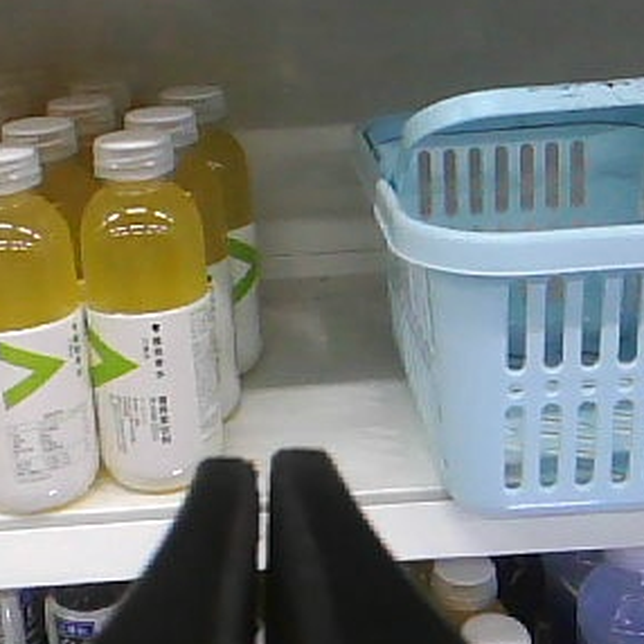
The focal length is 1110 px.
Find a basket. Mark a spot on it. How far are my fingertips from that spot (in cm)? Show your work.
Where the fingertips would meet: at (256, 532), depth: about 12.0 cm
Basket: at (611, 370), depth: about 50.1 cm
Forward = object depth - fingertip depth = 50.1 - 12.0 = 38.1 cm
Right of the fingertips: about 16.0 cm
Down from the fingertips: about 2.2 cm
Total distance = sqrt(forward^2 + right^2 + down^2) = sqrt(38.1^2 + 16.0^2 + 2.2^2) = 41.4 cm
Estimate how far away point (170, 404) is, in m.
0.560
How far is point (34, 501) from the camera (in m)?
0.563
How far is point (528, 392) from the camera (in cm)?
50.6
